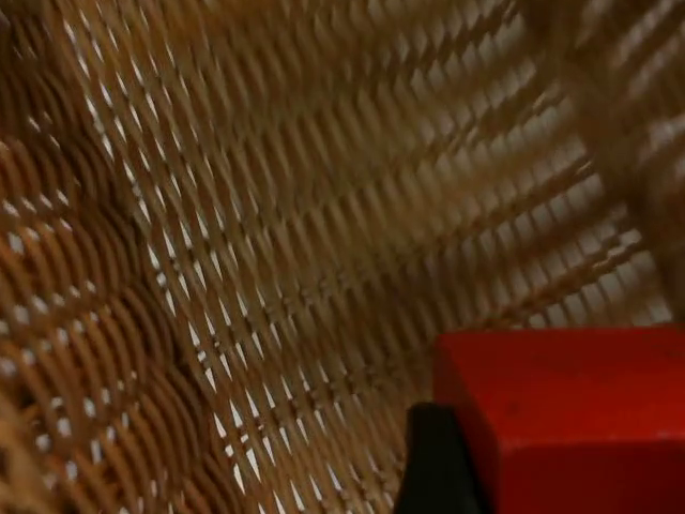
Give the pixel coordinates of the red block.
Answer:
(574, 419)

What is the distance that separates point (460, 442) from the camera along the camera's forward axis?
9.9cm

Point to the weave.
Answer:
(237, 235)

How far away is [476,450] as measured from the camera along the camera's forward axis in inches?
3.96
